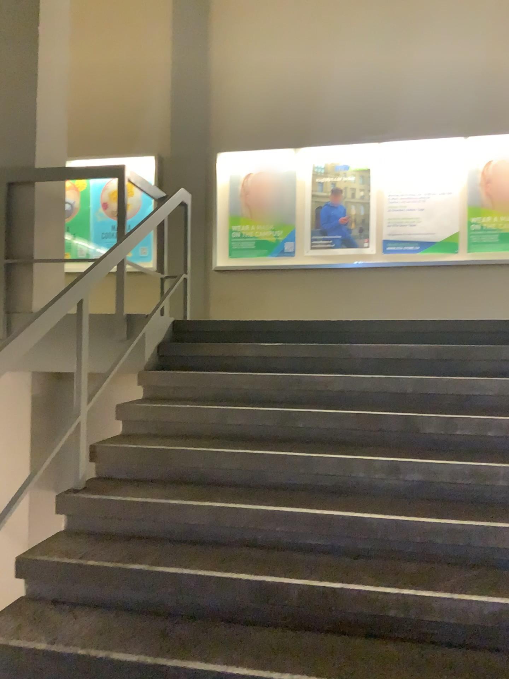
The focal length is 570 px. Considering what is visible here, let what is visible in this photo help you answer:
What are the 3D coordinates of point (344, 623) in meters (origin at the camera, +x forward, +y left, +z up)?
(1.91, -0.31, -0.98)

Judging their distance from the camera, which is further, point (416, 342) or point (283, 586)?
point (416, 342)

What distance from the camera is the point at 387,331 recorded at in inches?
142

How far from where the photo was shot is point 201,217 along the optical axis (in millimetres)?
4043

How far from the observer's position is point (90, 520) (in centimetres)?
238

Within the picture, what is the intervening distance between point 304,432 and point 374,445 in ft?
1.11

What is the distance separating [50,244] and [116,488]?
6.03ft

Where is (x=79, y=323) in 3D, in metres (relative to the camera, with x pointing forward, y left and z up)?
(3.29, 1.01, 0.05)

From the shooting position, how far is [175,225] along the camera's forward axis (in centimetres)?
395

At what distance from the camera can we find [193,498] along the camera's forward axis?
2453 millimetres

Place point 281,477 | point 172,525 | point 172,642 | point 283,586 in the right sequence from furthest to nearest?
point 281,477, point 172,525, point 283,586, point 172,642

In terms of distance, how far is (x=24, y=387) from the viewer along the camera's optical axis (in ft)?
11.5

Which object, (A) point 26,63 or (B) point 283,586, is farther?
(A) point 26,63

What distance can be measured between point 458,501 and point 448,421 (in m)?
0.52

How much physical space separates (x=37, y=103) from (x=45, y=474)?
2.36 metres

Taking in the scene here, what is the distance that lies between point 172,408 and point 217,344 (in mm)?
626

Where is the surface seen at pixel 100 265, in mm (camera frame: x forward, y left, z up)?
(2768, 747, 327)

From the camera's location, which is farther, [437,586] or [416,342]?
[416,342]

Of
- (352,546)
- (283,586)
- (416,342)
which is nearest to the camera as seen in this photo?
(283,586)

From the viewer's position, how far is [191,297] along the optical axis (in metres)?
4.08

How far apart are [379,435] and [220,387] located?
0.94m

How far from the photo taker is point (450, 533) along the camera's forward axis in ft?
7.05

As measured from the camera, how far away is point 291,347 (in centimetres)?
344
